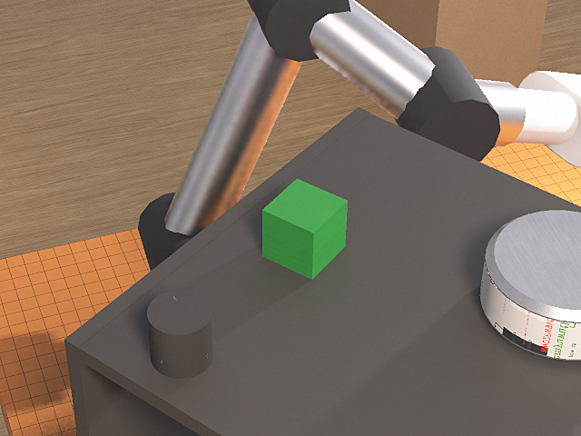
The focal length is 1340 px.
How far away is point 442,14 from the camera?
2659mm

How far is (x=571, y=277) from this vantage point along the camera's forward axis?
675 millimetres

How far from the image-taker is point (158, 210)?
45.85 inches

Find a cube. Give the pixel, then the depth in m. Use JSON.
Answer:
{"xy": [304, 228], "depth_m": 0.705}

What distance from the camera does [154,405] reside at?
2.179 ft

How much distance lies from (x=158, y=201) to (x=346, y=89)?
6.360ft

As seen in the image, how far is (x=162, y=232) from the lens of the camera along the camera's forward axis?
1144 millimetres

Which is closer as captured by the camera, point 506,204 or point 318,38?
point 506,204

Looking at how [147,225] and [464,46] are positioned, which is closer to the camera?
[147,225]

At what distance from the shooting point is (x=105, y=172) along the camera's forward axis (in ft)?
9.28

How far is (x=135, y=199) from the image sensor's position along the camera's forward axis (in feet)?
9.06

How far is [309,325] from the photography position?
0.70 meters

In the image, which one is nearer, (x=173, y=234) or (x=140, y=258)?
(x=173, y=234)

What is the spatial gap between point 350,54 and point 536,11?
1.81m

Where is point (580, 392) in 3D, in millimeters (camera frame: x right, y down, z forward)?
(143, 86, 663)

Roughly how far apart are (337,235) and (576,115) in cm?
44.5

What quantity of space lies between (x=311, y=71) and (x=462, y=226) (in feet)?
7.86

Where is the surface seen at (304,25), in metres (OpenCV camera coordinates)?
(0.011, -0.145, 1.014)
